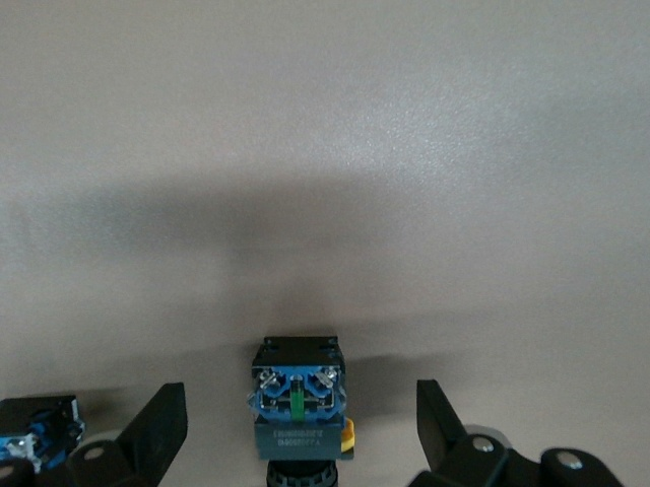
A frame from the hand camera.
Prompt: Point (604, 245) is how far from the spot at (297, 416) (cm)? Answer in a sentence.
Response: The distance from the spot at (297, 416) to point (604, 245) is 14.3cm.

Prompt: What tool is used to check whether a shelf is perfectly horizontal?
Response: A spirit level.

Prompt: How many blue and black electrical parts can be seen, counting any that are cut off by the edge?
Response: There are two of them in view.

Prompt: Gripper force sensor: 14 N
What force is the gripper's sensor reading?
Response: The gripper's force sensor reads 14 N.

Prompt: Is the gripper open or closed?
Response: The gripper is open.

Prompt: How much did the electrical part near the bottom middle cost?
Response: Can't tell from a photo.

